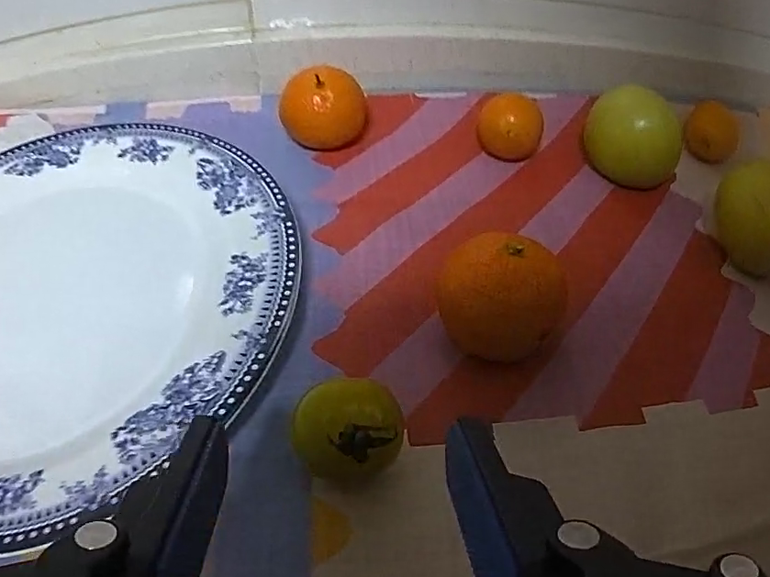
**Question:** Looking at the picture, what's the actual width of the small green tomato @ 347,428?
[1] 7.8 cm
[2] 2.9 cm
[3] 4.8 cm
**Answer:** [2]

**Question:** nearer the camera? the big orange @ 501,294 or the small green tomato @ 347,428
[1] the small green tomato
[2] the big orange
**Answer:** [1]

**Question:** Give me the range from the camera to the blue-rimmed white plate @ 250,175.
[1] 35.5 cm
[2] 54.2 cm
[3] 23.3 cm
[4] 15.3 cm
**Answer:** [3]

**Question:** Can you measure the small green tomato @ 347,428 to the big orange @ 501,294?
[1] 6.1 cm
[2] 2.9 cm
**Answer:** [1]

